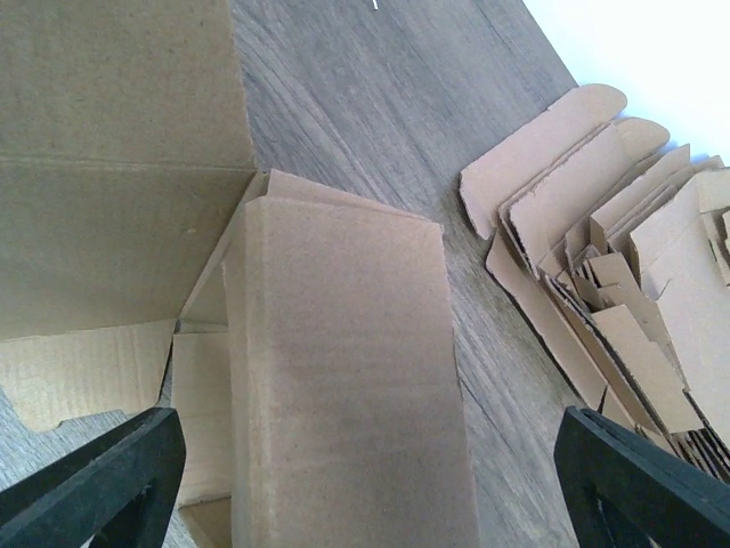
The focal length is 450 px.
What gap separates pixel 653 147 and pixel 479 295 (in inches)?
13.52

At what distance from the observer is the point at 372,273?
0.104 meters

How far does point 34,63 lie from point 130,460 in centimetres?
6.6

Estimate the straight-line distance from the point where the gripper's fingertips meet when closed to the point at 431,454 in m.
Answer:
0.015

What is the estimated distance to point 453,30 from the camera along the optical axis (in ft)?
1.508

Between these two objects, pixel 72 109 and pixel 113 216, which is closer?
pixel 72 109

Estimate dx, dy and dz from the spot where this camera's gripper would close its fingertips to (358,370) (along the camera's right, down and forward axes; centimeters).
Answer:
(-0.2, -1.4, 0.0)

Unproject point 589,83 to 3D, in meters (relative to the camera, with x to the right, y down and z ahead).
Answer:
(0.278, -0.233, 0.541)

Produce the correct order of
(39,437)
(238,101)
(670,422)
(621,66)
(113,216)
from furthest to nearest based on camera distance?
1. (621,66)
2. (670,422)
3. (39,437)
4. (113,216)
5. (238,101)

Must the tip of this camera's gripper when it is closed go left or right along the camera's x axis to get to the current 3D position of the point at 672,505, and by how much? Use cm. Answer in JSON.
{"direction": "right", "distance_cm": 4.1}

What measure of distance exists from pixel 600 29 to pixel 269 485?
2.097ft

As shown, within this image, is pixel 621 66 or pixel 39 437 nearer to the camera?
pixel 39 437

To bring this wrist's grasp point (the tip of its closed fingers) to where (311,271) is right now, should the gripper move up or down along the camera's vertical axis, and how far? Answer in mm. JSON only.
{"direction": "up", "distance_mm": 35}

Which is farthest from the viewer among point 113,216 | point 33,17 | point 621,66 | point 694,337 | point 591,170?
point 621,66

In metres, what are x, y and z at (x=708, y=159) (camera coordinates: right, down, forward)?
(0.408, -0.135, 0.519)

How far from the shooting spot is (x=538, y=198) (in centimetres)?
42.6

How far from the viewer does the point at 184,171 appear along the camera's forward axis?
0.320 ft

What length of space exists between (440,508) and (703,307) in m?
0.500

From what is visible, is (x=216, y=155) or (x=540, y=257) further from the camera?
(x=540, y=257)

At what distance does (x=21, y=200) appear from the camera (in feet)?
0.311

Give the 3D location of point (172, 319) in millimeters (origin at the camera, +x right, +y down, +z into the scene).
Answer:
(-108, 26, 253)

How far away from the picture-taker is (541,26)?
0.574 m

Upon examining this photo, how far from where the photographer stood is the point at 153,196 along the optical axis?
0.346 ft

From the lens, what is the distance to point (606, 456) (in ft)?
0.246

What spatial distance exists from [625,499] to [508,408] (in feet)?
0.988

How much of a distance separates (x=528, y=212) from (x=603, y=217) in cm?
7.0

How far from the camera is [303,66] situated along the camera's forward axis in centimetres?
35.3
